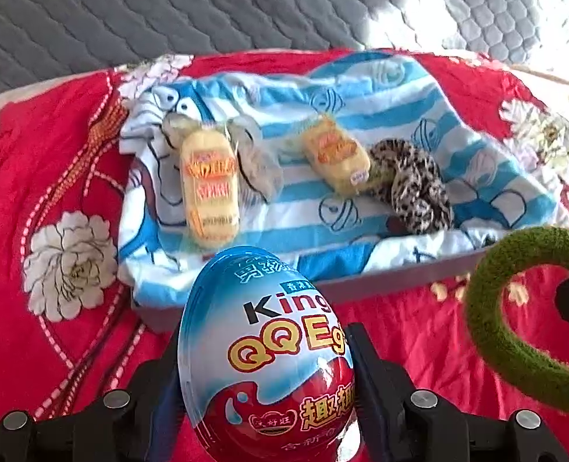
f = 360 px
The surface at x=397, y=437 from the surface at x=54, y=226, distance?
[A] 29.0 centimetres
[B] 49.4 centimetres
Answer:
A
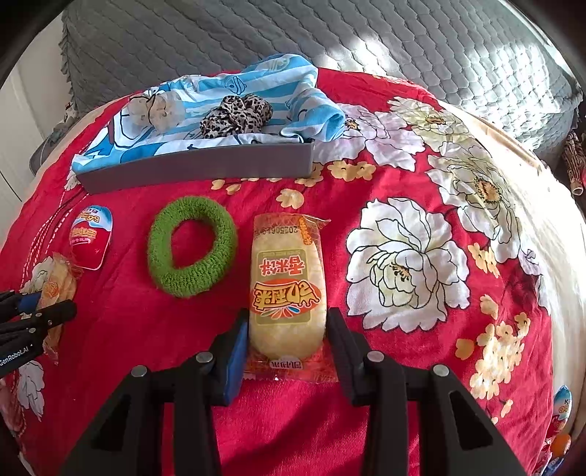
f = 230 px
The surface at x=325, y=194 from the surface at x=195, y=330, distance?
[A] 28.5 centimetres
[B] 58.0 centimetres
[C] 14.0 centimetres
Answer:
C
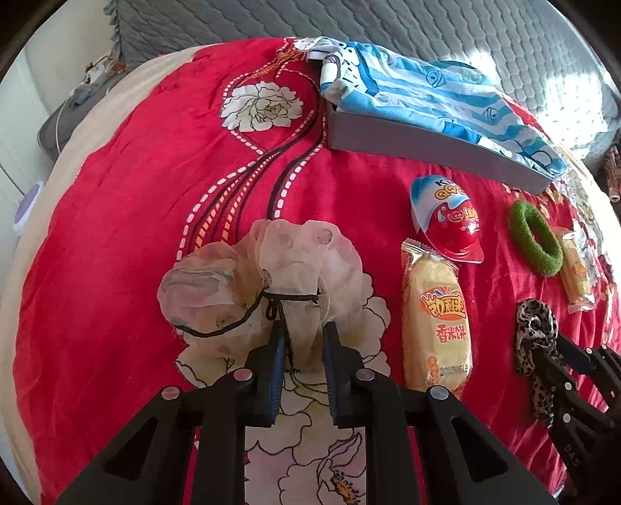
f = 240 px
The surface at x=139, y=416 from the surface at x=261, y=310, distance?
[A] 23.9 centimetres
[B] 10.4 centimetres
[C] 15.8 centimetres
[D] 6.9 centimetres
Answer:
D
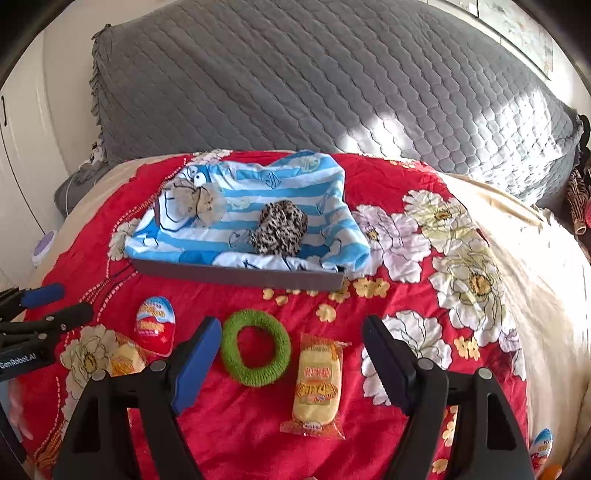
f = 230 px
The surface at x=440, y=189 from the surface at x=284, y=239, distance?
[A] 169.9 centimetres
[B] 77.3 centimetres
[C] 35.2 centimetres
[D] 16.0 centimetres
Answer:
C
